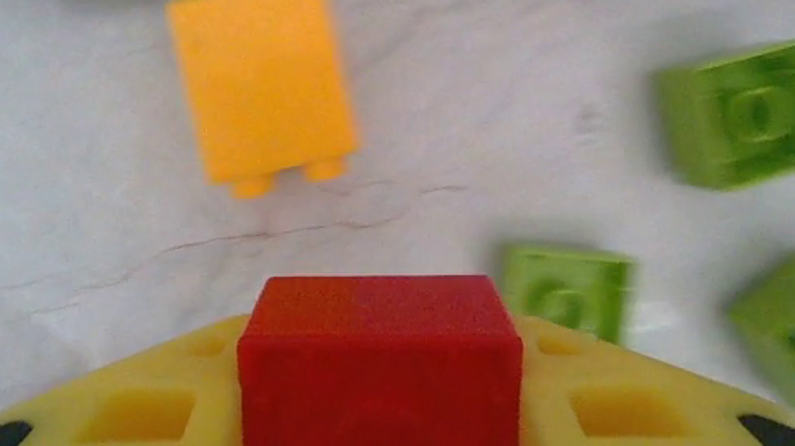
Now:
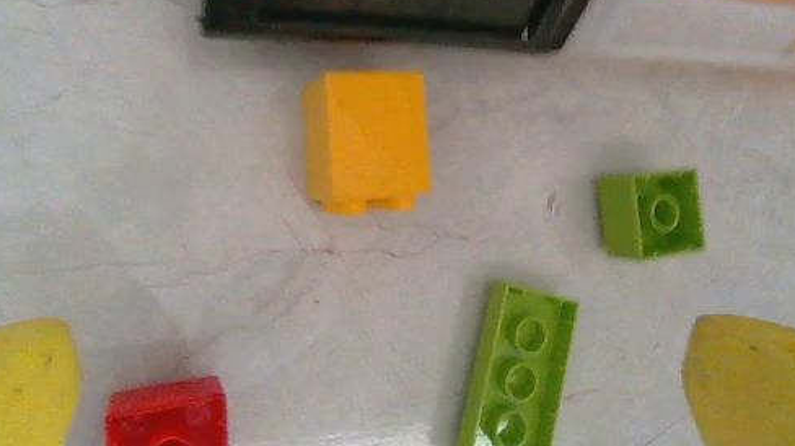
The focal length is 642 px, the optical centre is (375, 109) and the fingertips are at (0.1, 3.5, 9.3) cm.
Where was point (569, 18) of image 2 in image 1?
out of view
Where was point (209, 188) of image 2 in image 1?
[85, 177]
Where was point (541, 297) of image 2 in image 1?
[577, 259]
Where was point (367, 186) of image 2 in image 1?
[257, 159]
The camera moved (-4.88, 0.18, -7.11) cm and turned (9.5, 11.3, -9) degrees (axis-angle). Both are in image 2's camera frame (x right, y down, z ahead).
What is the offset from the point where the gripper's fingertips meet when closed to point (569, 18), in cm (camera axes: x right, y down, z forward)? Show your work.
In image 1: out of view, so can't triangulate
Depth by eye ~ 20.9 cm
Right of the camera = (x - centre x) * depth / focal length = (569 - 375) * 20.9 / 642 = 6.3 cm
Down from the camera = (y - centre y) * depth / focal length = (18 - 109) * 20.9 / 642 = -3.0 cm
Offset = (right, down, depth) - fingertips = (6.3, -3.0, 20.9) - (0.1, 3.5, 9.3) = (6.2, -6.5, 11.6) cm
Between the fingers? no
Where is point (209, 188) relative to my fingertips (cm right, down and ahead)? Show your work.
In image 1: (85, 177)
Lens distortion: small
With the camera's turn undone = (85, 177) rotated by (-9.5, -11.3, 9) degrees = (-114, 238)
Disparity in x = -114 - 209 = -323 px
Pixels from centre = -114 - 375 = -489 px
Depth = (focal length * move right - pixels from centre * move ahead) / disparity = (642 * (-4.88) - (-489) * (-7.11)) / (-323) = (-3132.96 - 3476.79) / (-323) = -6609.75 / (-323) = 20.5 cm
Right of the camera = (x - centre x) * depth / focal length = (209 - 375) * 20.5 / 642 = -5.3 cm
Down from the camera = (y - centre y) * depth / focal length = (188 - 109) * 20.5 / 642 = 2.5 cm
Offset = (right, down, depth) - fingertips = (-5.3, 2.5, 20.5) - (0.1, 3.5, 9.3) = (-5.4, -1.0, 11.2) cm
Between the fingers? no
